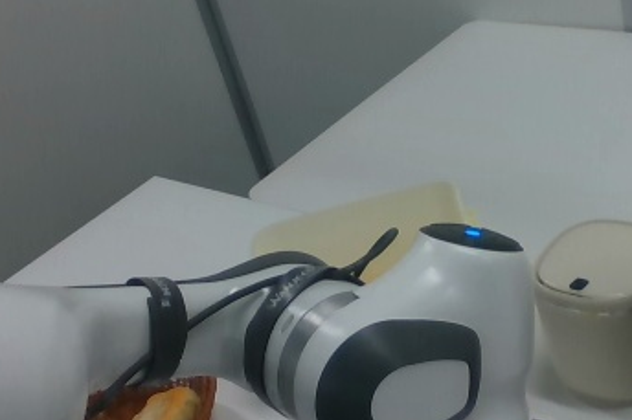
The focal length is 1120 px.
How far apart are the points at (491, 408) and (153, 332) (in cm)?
21.8
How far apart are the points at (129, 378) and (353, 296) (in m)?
0.14
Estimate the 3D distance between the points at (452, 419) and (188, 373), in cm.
17.3
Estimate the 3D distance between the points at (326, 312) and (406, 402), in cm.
7.3
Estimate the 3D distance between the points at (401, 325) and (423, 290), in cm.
2.9
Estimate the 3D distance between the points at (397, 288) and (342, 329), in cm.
4.6
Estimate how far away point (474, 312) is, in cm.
69.0
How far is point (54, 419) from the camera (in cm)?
52.7
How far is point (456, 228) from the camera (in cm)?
72.2
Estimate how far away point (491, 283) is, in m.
0.69
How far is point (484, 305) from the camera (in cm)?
69.2
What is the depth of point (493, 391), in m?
0.71
